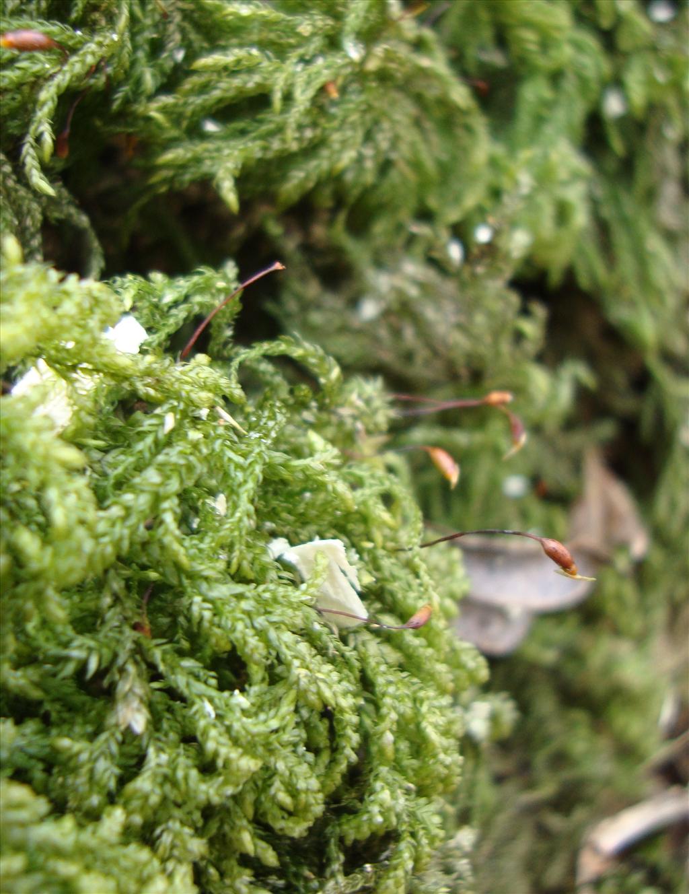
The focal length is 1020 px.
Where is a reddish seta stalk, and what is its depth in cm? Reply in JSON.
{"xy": [544, 542], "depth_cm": 6.7}
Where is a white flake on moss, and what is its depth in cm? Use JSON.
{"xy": [334, 578], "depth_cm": 6.1}
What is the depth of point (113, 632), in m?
0.055
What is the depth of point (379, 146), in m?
0.078
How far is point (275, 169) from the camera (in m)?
0.076
